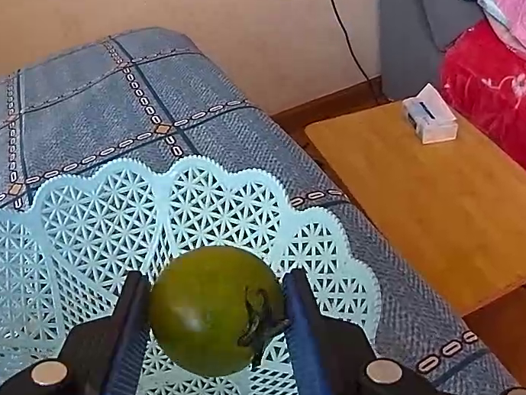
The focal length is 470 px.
Does the fruit at 217,302 fit in 0.69 inches of space side to side?

nope

What is the depth value of the fruit at 217,302? Roughly is fine.

approximately 4 inches

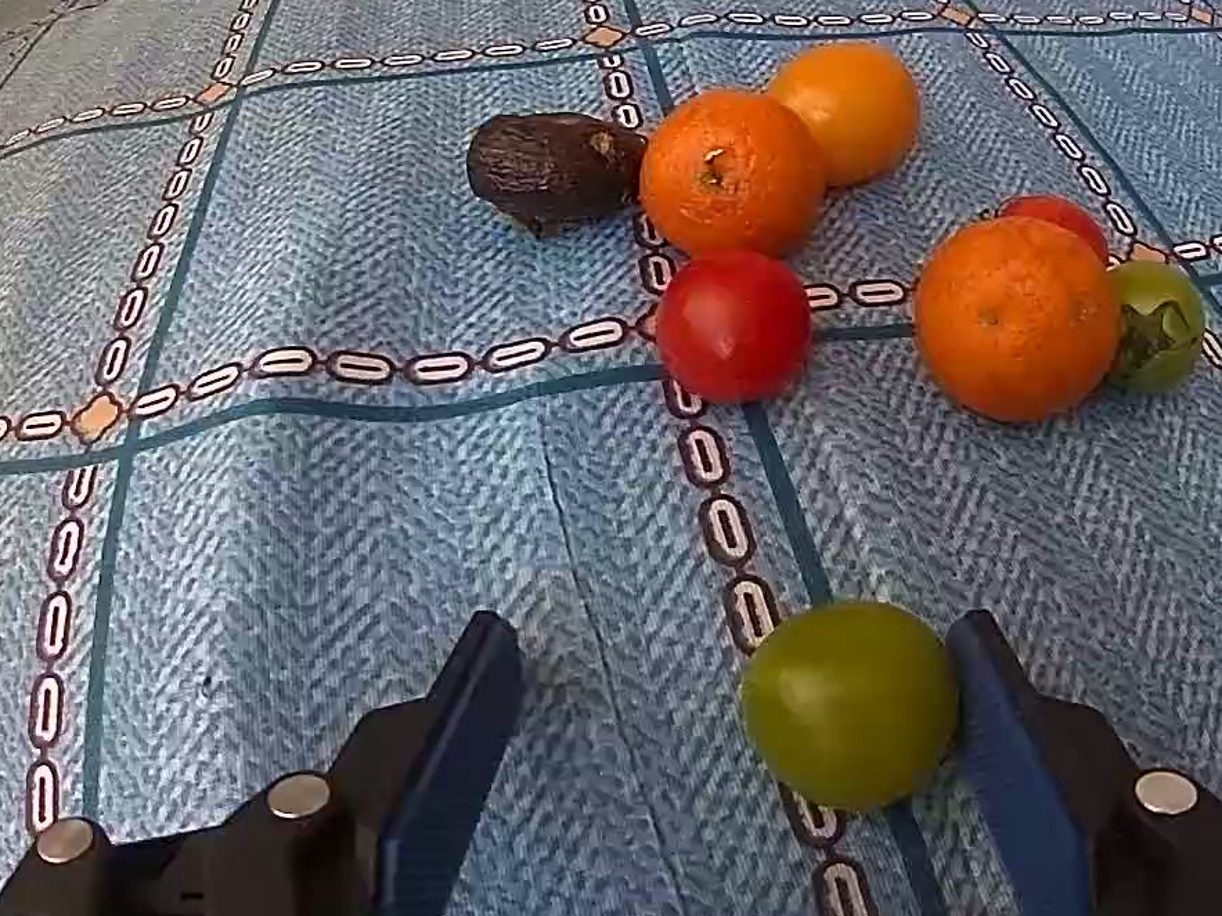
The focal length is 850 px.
Does the green fruit at 854,691 fit in 0.43 inches of space side to side?

nope

What is the depth value of the orange at 1015,310? Roughly is fine.

approximately 6 inches

